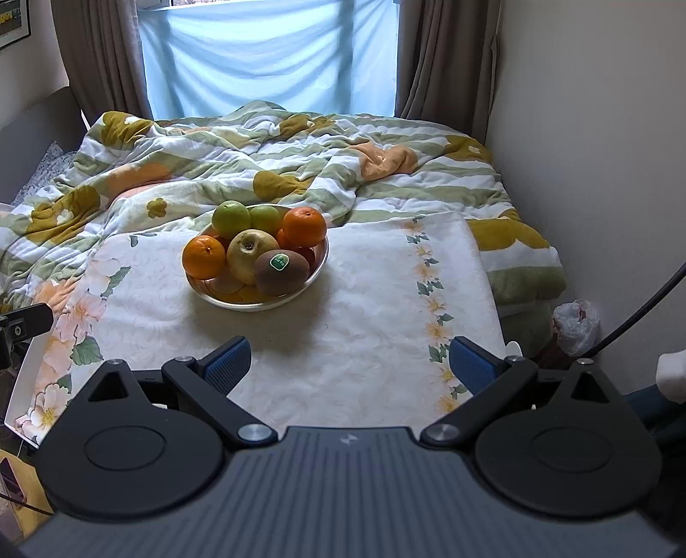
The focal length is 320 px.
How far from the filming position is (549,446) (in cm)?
4.5

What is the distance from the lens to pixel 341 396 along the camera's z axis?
0.310 m

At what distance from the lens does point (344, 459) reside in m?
0.050

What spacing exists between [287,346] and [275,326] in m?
0.032

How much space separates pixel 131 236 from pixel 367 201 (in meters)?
0.596

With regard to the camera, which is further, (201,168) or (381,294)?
(201,168)

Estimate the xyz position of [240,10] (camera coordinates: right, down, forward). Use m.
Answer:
(-0.489, -1.166, 1.068)

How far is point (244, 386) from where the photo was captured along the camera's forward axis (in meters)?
0.312

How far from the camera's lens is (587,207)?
26.46 inches

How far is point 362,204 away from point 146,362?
2.177 ft

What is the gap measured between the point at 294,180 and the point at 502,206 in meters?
0.585

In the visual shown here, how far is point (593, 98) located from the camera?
1.849ft

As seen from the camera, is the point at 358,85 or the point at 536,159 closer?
the point at 536,159

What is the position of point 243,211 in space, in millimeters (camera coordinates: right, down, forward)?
(-136, -68, 405)

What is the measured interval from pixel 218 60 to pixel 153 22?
44.3 cm

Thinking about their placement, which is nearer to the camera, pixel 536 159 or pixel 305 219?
pixel 305 219

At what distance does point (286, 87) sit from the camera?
1380 millimetres

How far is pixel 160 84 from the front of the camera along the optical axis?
1.268 metres

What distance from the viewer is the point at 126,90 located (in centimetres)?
110.6

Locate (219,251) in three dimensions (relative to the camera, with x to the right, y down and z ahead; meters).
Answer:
(-0.157, -0.015, 0.374)

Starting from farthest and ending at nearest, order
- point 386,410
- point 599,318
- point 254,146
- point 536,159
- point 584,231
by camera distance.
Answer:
point 254,146
point 536,159
point 584,231
point 599,318
point 386,410

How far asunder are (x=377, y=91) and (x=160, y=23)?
1184 millimetres

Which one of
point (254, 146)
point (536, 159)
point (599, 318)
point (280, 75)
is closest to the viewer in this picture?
point (599, 318)
